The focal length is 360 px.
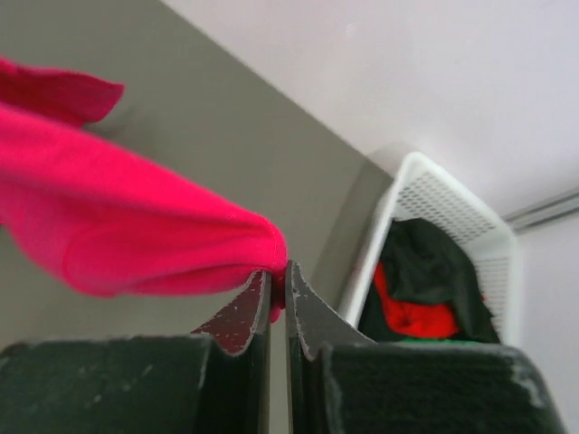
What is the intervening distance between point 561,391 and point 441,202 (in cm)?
30.5

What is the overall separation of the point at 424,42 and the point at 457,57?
0.05 meters

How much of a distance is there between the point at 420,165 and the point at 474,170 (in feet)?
0.33

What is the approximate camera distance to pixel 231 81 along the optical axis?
1.905 ft

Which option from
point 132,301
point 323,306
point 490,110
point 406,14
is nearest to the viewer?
point 323,306

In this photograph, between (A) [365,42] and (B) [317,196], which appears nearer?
(A) [365,42]

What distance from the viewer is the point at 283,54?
56.6 centimetres

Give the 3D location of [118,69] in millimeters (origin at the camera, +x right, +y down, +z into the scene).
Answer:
(-243, -215, 501)

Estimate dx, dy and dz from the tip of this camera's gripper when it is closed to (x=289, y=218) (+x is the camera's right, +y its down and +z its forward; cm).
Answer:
(0.5, -2.3, 38.7)

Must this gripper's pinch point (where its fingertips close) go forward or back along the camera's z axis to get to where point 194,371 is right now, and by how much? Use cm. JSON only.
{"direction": "back", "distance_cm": 11.7}

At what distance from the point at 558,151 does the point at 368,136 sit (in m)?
0.28

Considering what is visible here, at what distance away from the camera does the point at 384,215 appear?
1.572ft

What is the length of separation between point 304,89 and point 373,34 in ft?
0.50

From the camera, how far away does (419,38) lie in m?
0.46

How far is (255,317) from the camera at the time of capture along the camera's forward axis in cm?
8.7

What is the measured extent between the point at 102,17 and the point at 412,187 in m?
0.55

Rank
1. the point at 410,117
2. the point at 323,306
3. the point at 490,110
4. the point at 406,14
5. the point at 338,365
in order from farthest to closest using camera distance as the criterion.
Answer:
the point at 410,117, the point at 490,110, the point at 406,14, the point at 323,306, the point at 338,365

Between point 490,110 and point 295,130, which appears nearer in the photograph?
point 490,110

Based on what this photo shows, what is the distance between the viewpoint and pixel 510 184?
575mm

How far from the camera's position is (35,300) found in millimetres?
365

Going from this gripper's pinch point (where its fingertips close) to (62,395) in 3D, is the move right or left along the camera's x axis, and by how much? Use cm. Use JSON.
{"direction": "left", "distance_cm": 1.6}

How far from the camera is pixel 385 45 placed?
488mm

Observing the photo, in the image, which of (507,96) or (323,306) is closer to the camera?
(323,306)

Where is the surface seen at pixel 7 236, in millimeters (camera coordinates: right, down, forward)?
(-301, 18, 375)

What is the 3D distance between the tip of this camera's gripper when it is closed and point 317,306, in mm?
55

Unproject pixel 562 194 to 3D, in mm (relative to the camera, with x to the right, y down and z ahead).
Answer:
(424, -39, 544)

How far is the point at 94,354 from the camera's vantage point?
0.03m
